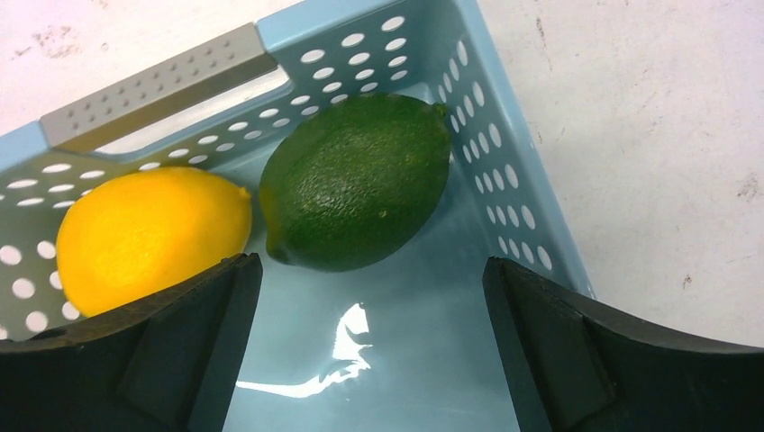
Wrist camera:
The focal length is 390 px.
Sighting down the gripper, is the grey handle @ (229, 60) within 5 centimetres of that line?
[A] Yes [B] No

[B] No

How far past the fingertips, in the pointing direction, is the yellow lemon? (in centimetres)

1.2 centimetres

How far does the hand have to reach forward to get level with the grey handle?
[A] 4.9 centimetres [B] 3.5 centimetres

[B] 3.5 centimetres

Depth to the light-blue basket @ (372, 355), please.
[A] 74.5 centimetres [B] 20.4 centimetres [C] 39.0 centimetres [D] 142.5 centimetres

[B] 20.4 centimetres

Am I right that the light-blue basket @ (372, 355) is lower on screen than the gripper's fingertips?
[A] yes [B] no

[A] yes

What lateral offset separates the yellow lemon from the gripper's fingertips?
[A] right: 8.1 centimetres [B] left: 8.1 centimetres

[B] left: 8.1 centimetres

